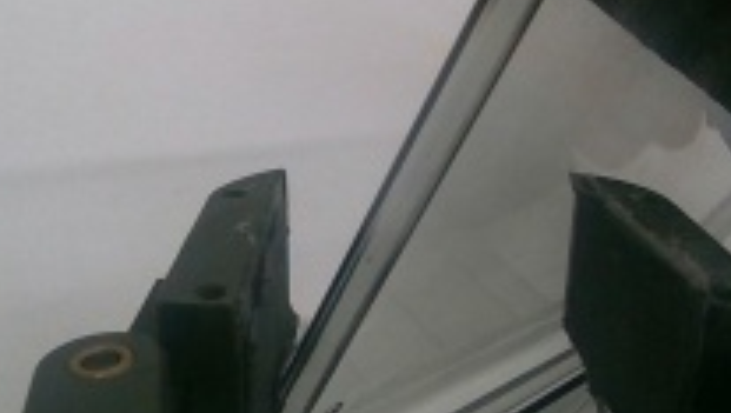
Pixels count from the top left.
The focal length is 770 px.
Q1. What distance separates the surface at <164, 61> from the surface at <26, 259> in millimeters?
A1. 114 millimetres

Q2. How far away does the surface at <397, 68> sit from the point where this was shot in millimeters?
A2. 357 millimetres

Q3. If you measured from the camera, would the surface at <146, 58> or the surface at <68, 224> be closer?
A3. the surface at <68, 224>

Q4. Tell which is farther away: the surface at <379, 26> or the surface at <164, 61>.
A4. the surface at <379, 26>

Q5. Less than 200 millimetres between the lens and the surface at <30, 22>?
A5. no

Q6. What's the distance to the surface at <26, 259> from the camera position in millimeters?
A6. 181 millimetres

